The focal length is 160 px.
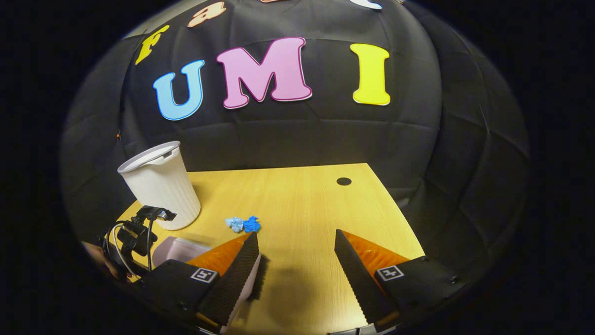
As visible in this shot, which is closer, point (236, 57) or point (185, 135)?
point (236, 57)

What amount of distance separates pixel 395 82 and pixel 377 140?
30.4 centimetres

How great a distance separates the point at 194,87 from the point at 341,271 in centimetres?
86.5

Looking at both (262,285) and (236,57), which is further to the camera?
(236,57)

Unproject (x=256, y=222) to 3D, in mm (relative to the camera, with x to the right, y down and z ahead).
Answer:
(-104, 160, 373)

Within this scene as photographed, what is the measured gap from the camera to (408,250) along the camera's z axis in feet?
0.83

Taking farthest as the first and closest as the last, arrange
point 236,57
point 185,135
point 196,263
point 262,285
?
point 185,135, point 236,57, point 262,285, point 196,263

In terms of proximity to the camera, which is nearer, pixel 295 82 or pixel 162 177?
pixel 162 177

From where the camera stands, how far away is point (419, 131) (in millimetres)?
557

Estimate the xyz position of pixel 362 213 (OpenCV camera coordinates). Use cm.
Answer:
(18.2, 14.6, 40.0)

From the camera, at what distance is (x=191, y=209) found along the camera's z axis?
0.38 m

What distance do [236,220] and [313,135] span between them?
1.468 ft

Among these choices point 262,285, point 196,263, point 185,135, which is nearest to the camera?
point 196,263

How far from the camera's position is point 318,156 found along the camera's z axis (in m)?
0.66

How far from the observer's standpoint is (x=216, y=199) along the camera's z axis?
1.638 feet

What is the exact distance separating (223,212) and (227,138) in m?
0.37

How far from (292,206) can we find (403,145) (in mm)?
569

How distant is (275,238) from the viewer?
1.124 ft

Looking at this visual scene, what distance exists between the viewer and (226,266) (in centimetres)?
8.0

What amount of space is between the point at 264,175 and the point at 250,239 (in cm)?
53.5

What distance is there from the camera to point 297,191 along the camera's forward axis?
533 millimetres

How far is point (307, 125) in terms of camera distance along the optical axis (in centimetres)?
59.7

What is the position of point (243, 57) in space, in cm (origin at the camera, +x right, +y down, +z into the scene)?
(-20.5, -48.7, 45.0)
